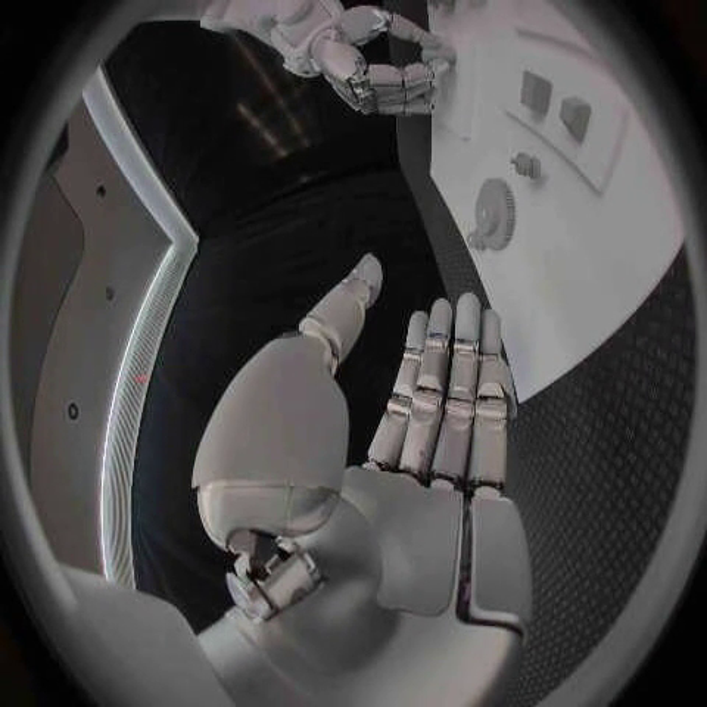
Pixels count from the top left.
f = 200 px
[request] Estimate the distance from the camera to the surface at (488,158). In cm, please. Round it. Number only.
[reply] 12
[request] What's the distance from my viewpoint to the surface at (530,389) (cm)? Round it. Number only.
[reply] 13
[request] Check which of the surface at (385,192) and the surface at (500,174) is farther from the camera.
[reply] surface at (385,192)
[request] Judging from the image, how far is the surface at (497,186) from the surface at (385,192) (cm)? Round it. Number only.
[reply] 117
